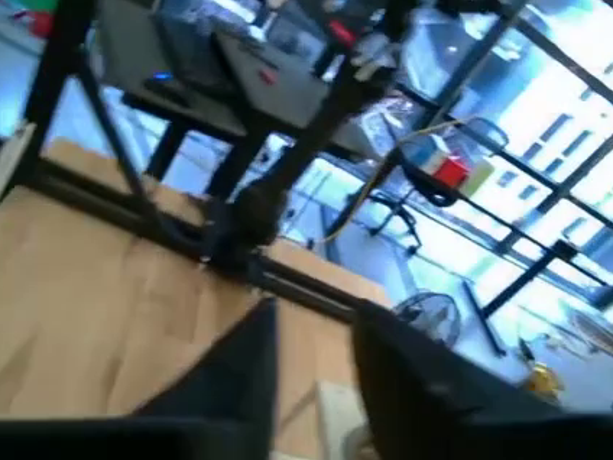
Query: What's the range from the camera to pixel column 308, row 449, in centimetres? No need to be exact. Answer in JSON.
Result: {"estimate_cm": 63}
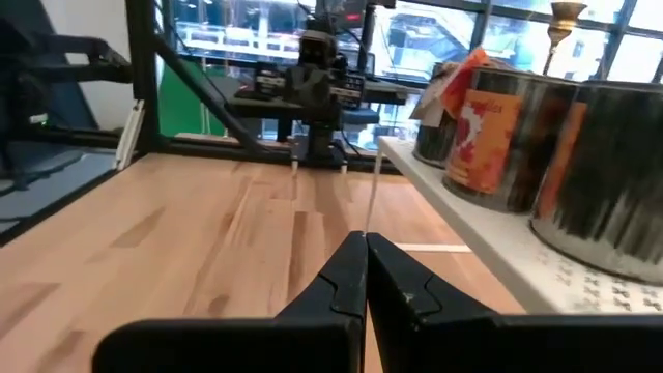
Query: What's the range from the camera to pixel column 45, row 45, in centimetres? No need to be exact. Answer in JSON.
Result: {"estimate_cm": 69}
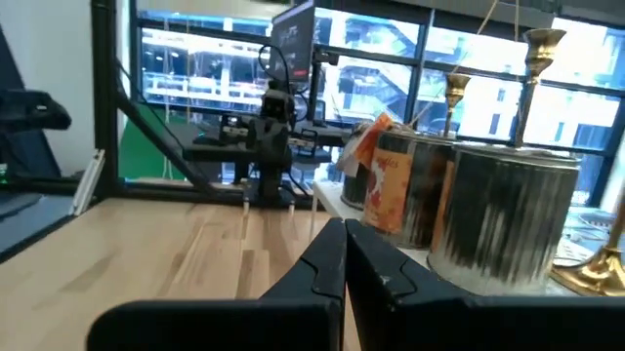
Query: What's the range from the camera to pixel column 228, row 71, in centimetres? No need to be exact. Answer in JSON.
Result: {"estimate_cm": 341}
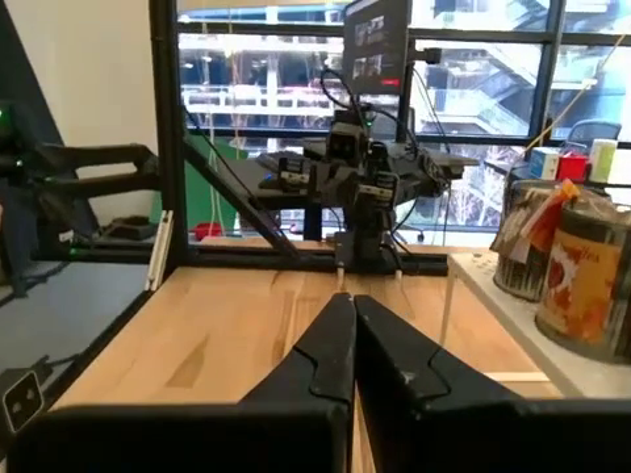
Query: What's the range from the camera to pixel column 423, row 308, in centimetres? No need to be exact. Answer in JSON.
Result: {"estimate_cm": 68}
